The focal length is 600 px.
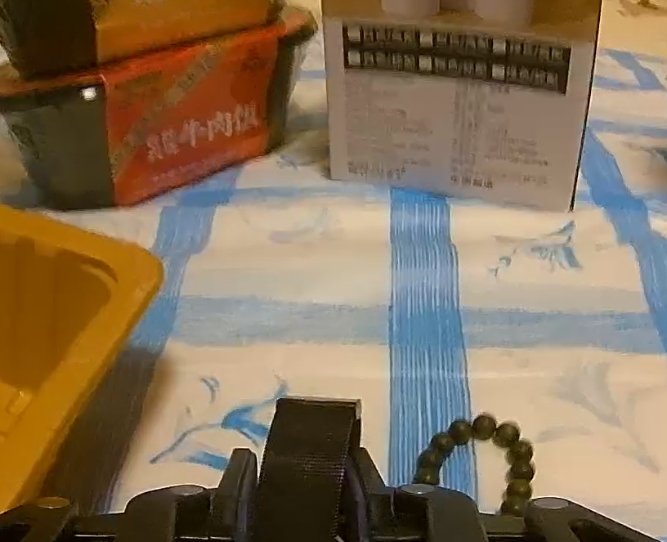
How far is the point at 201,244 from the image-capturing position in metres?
0.286

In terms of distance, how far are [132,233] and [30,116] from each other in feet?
0.267

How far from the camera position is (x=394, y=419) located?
0.201m

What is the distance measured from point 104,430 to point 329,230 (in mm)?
143

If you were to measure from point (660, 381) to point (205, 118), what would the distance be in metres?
0.259

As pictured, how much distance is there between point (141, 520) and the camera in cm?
7.9

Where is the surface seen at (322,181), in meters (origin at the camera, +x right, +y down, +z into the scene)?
(-0.006, -0.049, 0.331)

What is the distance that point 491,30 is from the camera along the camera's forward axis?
0.260 metres

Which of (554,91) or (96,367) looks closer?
(96,367)

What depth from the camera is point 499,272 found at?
0.859ft

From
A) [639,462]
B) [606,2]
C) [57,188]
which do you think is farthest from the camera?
[606,2]

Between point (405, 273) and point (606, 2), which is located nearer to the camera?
point (405, 273)

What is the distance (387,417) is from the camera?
0.202 m

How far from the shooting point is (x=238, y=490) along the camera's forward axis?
0.098 m

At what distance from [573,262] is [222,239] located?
0.543 ft

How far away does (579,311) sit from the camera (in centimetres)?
24.2

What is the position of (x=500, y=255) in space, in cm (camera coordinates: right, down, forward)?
(7.6, -0.8, 27.2)
